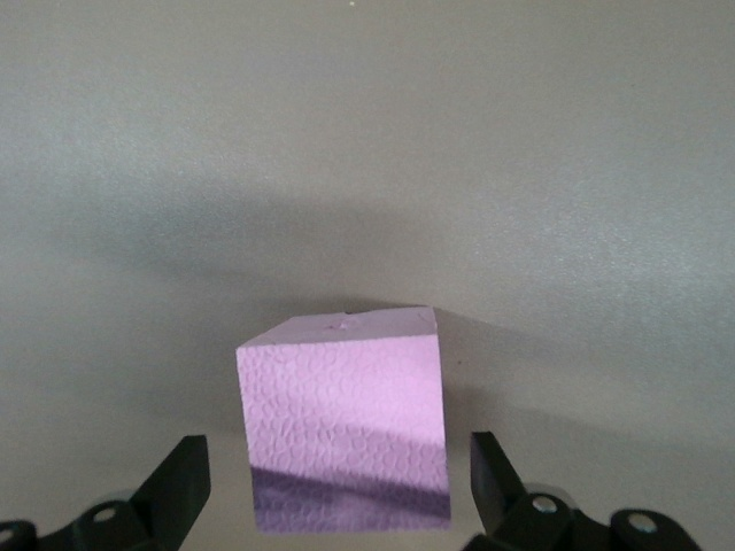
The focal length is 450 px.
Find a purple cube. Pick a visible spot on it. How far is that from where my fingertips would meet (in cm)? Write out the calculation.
Where the fingertips would meet: pixel (341, 439), depth ≈ 16.4 cm
Purple cube: pixel (340, 389), depth ≈ 13.0 cm
Ahead = object depth − fingertip depth = 13.0 − 16.4 = -3.4 cm
Right of the fingertips ≈ 0.2 cm
Down from the fingertips ≈ -2.7 cm
Distance = √(ahead² + right² + down²) = √((-3.4)² + 0.2² + (-2.7)²) = 4.3 cm
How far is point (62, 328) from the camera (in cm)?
20.4
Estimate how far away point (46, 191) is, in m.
0.20
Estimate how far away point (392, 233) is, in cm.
18.3
